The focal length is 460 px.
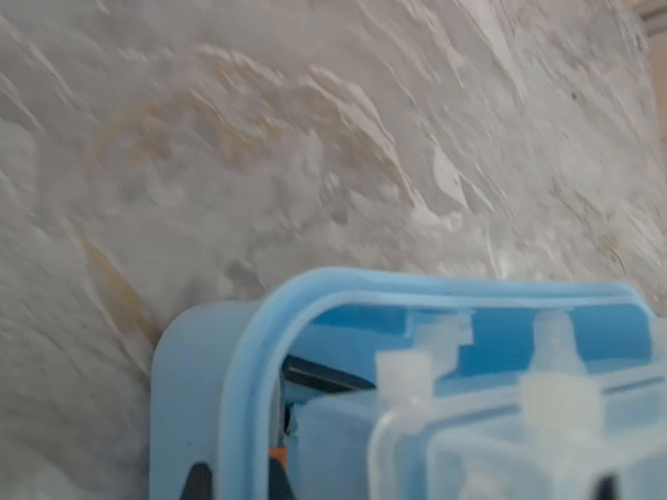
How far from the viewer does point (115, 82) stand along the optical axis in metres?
0.131

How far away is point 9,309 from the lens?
10.6 cm

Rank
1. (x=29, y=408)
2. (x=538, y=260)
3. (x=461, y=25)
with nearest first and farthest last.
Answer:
(x=29, y=408) → (x=461, y=25) → (x=538, y=260)

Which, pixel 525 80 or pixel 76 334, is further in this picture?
pixel 525 80

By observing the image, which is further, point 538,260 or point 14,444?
point 538,260

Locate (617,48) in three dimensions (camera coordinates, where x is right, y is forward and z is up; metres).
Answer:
(0.263, 0.503, 0.183)

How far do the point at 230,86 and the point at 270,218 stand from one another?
4.8 cm

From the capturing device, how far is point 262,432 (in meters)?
0.077

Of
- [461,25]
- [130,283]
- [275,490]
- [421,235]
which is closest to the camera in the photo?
[275,490]

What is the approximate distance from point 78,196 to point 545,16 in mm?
378

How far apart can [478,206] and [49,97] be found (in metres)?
0.231

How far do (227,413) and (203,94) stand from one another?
112 millimetres

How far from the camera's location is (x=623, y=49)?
51.7 cm

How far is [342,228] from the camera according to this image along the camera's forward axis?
201 millimetres

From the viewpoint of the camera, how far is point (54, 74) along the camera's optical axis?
0.117 m

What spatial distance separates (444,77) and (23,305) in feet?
0.780

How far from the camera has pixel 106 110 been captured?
128mm

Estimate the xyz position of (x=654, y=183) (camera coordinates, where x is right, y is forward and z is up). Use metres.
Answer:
(0.312, 0.542, 0.066)

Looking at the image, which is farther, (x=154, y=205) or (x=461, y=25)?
(x=461, y=25)

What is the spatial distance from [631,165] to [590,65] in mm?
105

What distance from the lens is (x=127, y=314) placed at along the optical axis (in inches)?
5.10

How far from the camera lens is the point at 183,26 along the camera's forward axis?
0.492 feet

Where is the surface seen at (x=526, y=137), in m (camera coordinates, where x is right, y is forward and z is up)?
(0.122, 0.337, 0.070)
